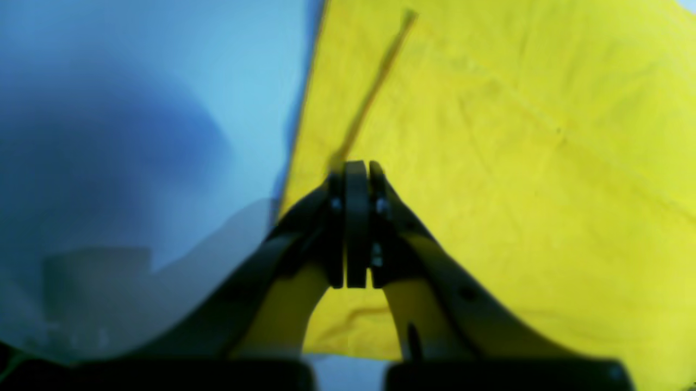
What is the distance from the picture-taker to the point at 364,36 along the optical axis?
18.4cm

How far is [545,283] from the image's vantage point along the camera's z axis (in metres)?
0.215

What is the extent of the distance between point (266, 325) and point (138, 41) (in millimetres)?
180

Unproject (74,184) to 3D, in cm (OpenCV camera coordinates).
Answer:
(-15.0, -0.8, 15.6)

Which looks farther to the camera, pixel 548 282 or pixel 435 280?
pixel 548 282

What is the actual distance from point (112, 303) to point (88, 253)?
3.0 cm

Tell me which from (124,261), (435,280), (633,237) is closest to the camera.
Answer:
(435,280)

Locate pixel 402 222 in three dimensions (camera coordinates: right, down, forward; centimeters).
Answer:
(1.4, 0.7, 8.6)

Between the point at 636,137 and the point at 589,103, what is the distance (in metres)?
0.050

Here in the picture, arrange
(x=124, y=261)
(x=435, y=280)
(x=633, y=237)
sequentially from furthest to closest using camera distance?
(x=633, y=237)
(x=124, y=261)
(x=435, y=280)

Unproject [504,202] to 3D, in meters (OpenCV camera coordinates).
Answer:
(0.105, 0.003, 0.207)

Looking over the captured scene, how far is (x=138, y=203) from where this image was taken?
0.161m

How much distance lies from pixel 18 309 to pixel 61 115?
10.7 cm

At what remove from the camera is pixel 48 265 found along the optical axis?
0.155 metres

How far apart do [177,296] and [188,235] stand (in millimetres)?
35

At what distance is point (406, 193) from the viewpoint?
0.633 ft

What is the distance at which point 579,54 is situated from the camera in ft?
0.713

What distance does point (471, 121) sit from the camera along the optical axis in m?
0.200

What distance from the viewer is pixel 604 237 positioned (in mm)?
223

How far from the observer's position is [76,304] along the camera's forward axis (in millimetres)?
158

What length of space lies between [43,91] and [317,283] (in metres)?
0.184
